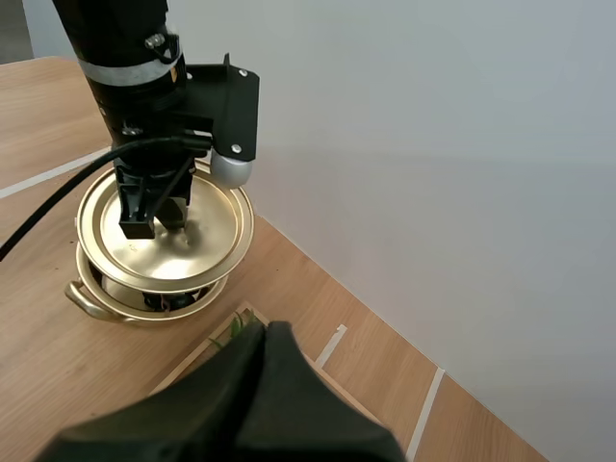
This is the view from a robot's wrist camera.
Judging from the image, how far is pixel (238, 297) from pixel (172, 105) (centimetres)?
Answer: 30.6 centimetres
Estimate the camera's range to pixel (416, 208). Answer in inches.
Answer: 17.9 inches
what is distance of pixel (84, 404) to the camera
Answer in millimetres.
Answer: 376 millimetres
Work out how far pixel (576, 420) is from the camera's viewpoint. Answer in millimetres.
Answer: 492 millimetres
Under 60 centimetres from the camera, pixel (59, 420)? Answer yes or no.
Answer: yes
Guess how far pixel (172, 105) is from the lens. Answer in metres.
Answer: 0.267 metres
